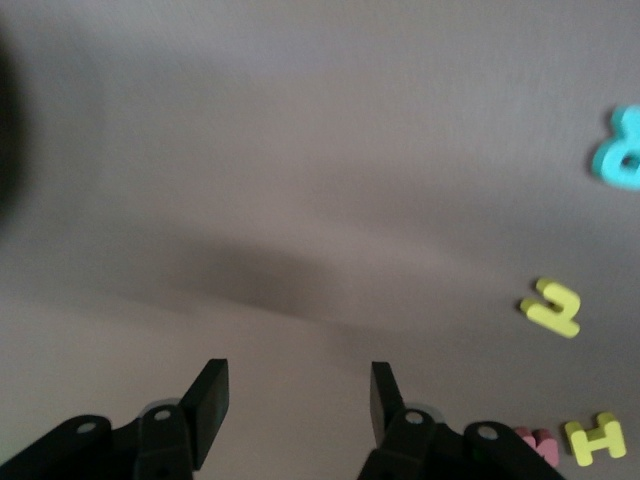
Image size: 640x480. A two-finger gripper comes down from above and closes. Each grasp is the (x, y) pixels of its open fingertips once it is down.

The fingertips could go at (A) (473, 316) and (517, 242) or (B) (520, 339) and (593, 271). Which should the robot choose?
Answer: B

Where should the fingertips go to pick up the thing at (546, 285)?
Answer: [[531, 336], [583, 272]]

